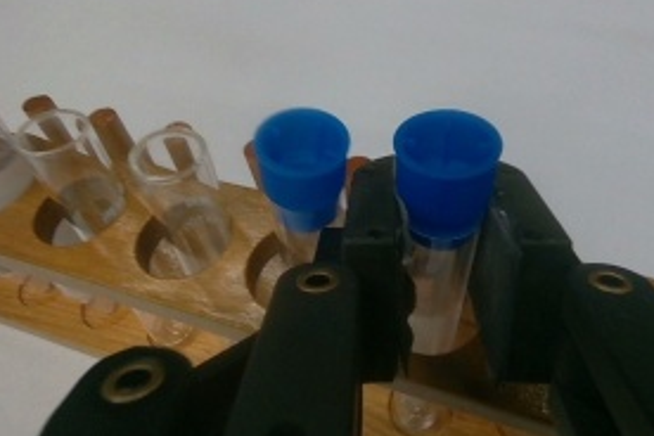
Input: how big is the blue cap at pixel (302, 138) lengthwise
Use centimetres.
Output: 1.9 cm
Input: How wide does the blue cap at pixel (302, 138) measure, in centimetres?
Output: 1.2 cm
